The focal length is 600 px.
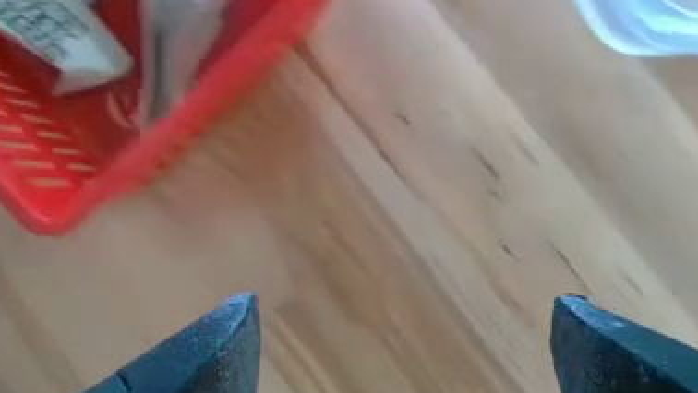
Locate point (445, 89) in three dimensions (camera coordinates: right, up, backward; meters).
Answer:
(0.033, 0.036, -0.203)

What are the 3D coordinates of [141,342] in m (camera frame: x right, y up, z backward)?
(-0.068, -0.048, -0.195)

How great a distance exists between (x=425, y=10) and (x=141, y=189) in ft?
0.37

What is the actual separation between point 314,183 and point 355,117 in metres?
0.03

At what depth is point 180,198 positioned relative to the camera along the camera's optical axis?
20.0 centimetres

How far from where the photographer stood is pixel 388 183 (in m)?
0.20

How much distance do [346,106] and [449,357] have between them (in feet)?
0.29

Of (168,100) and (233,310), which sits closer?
(233,310)

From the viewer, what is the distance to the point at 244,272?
19.7cm

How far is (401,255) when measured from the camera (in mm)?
197

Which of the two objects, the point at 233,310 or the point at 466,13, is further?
the point at 466,13

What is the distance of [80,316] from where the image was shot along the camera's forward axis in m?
0.20

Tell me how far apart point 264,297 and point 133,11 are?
10.6 centimetres

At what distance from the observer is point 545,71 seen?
0.20 metres

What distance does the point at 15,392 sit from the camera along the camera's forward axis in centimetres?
19.3

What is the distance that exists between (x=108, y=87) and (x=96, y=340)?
0.274 feet

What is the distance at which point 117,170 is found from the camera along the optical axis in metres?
0.15

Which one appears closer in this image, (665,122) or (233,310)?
(233,310)

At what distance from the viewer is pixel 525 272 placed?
7.68 inches

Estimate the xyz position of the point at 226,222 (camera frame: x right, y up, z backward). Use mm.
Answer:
(-41, -9, -199)

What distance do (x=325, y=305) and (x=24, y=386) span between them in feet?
0.34
